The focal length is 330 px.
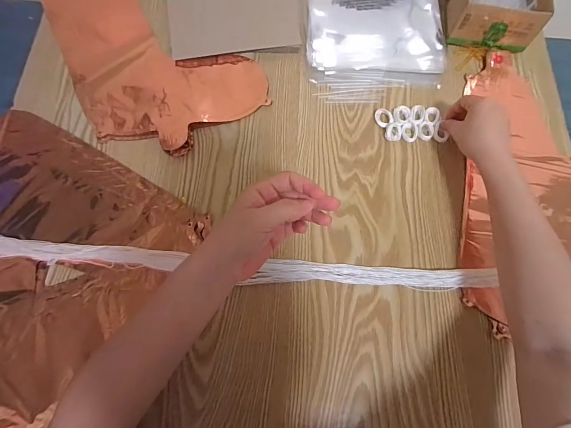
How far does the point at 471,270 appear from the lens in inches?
15.85

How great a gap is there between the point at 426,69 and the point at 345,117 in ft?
0.50

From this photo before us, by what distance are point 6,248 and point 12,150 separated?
0.14 metres

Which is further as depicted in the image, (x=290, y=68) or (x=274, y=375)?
(x=290, y=68)

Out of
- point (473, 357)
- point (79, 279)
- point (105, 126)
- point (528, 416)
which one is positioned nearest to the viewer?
point (528, 416)

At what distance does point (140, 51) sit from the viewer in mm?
529

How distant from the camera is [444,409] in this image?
1.190 feet

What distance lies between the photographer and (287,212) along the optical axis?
288mm

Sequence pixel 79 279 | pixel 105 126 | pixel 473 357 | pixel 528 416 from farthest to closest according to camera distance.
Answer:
pixel 105 126 > pixel 79 279 > pixel 473 357 > pixel 528 416

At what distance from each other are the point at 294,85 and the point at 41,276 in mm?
411

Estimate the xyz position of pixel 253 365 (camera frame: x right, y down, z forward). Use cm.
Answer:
(-3.5, 17.3, 38.4)

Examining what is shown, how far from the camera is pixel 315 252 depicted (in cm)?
42.3

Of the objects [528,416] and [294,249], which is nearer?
[528,416]

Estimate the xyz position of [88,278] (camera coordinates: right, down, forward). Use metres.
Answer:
(-0.232, 0.077, 0.419)

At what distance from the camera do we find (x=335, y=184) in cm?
44.9

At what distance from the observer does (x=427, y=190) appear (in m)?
0.45

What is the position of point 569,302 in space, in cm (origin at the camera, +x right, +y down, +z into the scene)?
(25.5, 7.9, 28.0)

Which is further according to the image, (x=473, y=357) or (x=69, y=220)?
(x=69, y=220)

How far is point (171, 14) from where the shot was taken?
539 millimetres

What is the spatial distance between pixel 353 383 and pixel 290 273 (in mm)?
143

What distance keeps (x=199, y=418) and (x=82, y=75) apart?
489 mm

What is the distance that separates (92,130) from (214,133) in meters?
0.17

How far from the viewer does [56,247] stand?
0.42 m
